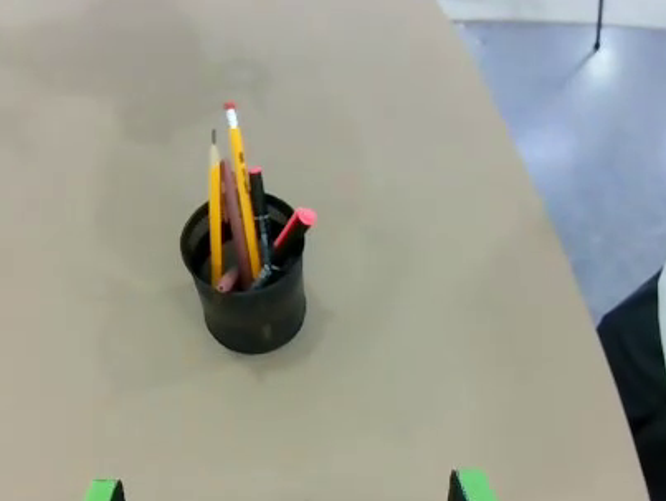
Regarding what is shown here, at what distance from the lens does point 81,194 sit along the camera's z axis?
536 mm

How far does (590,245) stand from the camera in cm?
168.7

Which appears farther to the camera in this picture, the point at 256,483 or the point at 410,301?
the point at 410,301

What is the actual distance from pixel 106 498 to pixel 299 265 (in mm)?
281

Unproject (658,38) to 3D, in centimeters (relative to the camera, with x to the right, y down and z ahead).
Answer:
(146.9, -98.0, 232.3)

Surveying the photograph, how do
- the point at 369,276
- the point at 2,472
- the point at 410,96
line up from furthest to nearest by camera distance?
the point at 410,96 → the point at 369,276 → the point at 2,472

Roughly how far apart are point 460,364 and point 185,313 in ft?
0.73

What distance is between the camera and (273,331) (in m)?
0.43

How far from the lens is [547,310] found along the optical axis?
48.3 cm

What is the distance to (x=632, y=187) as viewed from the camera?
1820 mm

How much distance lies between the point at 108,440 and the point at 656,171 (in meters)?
2.00

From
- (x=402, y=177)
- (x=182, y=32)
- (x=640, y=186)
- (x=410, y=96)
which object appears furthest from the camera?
(x=640, y=186)

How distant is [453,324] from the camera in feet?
1.55

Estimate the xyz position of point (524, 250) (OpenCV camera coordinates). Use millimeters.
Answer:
(169, -3, 513)

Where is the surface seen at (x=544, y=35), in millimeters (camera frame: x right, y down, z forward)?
(867, -886, 2252)

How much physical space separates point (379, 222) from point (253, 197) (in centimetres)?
14.9

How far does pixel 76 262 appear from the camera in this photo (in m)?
0.49

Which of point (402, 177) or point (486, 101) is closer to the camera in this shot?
point (402, 177)

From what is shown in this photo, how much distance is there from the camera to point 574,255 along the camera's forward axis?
166.4 centimetres

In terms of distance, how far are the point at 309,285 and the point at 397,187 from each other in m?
0.13

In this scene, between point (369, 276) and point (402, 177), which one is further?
point (402, 177)

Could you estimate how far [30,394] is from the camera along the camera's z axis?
427 millimetres

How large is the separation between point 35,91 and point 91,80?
0.228 ft
